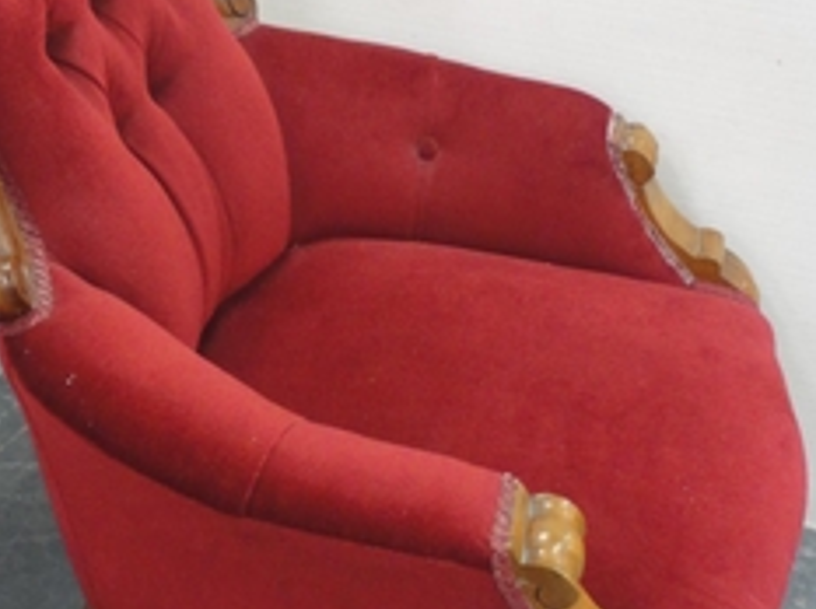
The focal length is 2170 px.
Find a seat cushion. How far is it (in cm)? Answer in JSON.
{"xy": [562, 414], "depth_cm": 150.8}
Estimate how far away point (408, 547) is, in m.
1.297
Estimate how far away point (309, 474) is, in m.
1.318
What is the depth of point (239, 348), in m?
1.640
